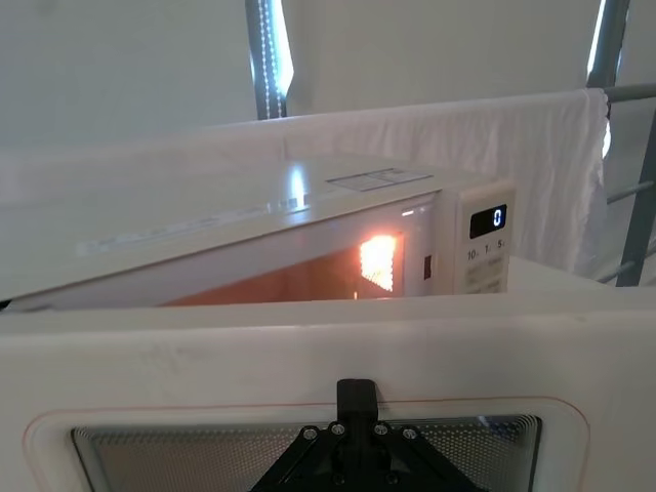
The distance from the camera to the spot at 627,214 comes out to 65.6 in.
From where the picture was taken, the spot at 432,189 is about 14.0 in away.
Of the spot at 193,30 and the spot at 22,258, the camera is farther from the spot at 193,30.
By my estimate, the spot at 599,172 is 45.2 in from the camera.
The depth of the spot at 480,75 is 44.9 in.
In the real scene, the spot at 22,258 and the spot at 627,214 are separated by 79.0 in, point to point.
The segment joining the spot at 193,30 and the spot at 599,172 has a length of 43.7 in.
The segment joining the spot at 480,75 and the spot at 432,189 has a length of 37.6 in.
